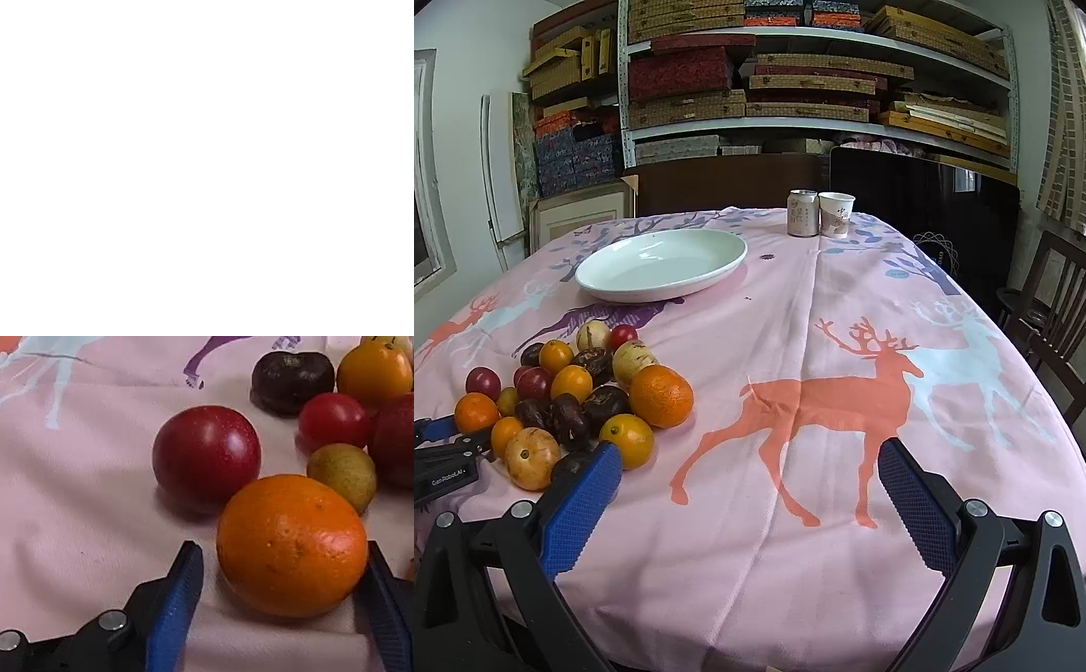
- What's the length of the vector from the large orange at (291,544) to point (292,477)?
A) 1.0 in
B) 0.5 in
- A
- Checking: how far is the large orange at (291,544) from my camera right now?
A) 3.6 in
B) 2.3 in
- A
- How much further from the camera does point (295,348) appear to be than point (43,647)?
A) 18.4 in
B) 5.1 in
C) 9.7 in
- B
